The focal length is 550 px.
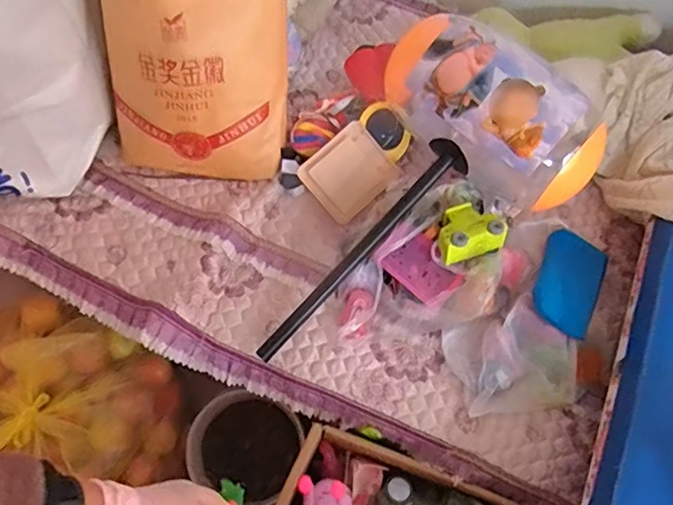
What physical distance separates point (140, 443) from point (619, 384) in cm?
80.7

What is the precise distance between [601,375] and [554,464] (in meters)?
0.156

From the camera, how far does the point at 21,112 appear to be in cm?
78.8

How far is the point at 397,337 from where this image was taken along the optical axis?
859mm

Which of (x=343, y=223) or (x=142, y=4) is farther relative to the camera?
(x=343, y=223)

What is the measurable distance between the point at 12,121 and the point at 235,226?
13.98 inches

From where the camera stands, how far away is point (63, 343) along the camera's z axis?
976 millimetres

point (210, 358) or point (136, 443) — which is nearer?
point (210, 358)

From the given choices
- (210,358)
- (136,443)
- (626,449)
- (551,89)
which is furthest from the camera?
(136,443)

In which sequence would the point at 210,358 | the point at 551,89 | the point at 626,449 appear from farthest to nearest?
1. the point at 210,358
2. the point at 551,89
3. the point at 626,449

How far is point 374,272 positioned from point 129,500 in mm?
492

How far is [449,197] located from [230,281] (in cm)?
37.7

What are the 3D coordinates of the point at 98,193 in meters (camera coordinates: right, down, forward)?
(-0.403, -0.099, 0.920)

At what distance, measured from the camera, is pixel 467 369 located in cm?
82.5

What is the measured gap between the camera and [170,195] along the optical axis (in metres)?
0.942

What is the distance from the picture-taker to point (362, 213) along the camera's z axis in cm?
92.7

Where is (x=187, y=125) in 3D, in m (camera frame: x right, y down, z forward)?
(-0.235, -0.200, 0.861)

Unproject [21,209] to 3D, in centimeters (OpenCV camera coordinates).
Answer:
(-51.0, -7.0, 87.9)

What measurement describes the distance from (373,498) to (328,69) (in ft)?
2.551

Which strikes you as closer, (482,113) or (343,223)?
(482,113)

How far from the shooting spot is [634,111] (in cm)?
89.2

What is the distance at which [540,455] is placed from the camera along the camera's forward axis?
807 mm

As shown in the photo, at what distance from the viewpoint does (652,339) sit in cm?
74.0
